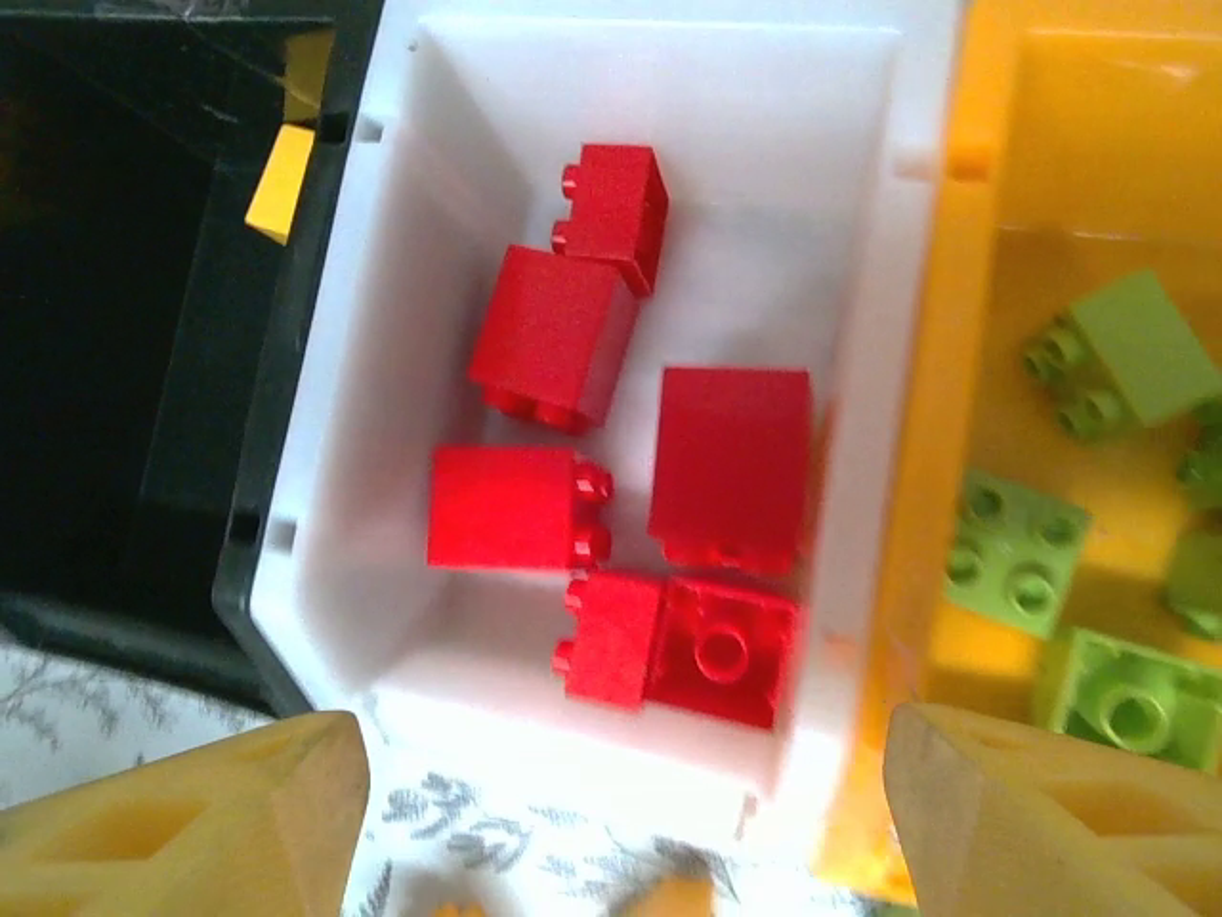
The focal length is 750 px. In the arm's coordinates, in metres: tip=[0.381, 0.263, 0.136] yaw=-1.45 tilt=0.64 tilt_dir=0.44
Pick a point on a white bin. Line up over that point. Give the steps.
White bin: at (791, 115)
Going straight down, the gripper lands at: (710, 664)
Offset right in the image: about 0.027 m
Offset up in the image: about 0.120 m
Image right, in the arm's axes = (cos(yaw), sin(yaw)) = (cos(-1.45), sin(-1.45)) = (0.121, -0.993)
Image up, in the arm's axes = (-sin(yaw), cos(yaw)) = (0.993, 0.121)
Move = offset right * image right + offset up * image up = 0.027 * (0.121, -0.993) + 0.120 * (0.993, 0.121) = (0.122, -0.012) m
New position = tip + move = (0.381, 0.263) + (0.122, -0.012) = (0.503, 0.251) m
Distance to move = sqrt(0.122^2 + (-0.012)^2) = 0.123 m
Lined up already (within 0.02 m)? 0.123 >= 0.02, so no
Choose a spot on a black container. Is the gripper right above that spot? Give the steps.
Black container: at (146, 300)
Going straight down, the gripper lands at: (710, 664)
Offset right in the image: about -0.181 m
Offset up in the image: about 0.115 m
Image right, in the arm's axes = (cos(yaw), sin(yaw)) = (cos(-1.45), sin(-1.45)) = (0.121, -0.993)
Image up, in the arm's axes = (-sin(yaw), cos(yaw)) = (0.993, 0.121)
Move = offset right * image right + offset up * image up = -0.181 * (0.121, -0.993) + 0.115 * (0.993, 0.121) = (0.092, 0.194) m
New position = tip + move = (0.381, 0.263) + (0.092, 0.194) = (0.473, 0.457) m
Distance to move = sqrt(0.092^2 + 0.194^2) = 0.215 m
Lined up (within 0.02 m)? 0.215 >= 0.02, so no
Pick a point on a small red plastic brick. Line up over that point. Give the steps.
Small red plastic brick: at (510, 505)
Going straight down, the gripper lands at: (710, 664)
Offset right in the image: about -0.048 m
Offset up in the image: about 0.040 m
Image right, in the arm's axes = (cos(yaw), sin(yaw)) = (cos(-1.45), sin(-1.45)) = (0.121, -0.993)
Image up, in the arm's axes = (-sin(yaw), cos(yaw)) = (0.993, 0.121)
Move = offset right * image right + offset up * image up = -0.048 * (0.121, -0.993) + 0.040 * (0.993, 0.121) = (0.034, 0.053) m
New position = tip + move = (0.381, 0.263) + (0.034, 0.053) = (0.415, 0.316) m
Distance to move = sqrt(0.034^2 + 0.053^2) = 0.063 m
Lined up already (within 0.02 m)? 0.063 >= 0.02, so no
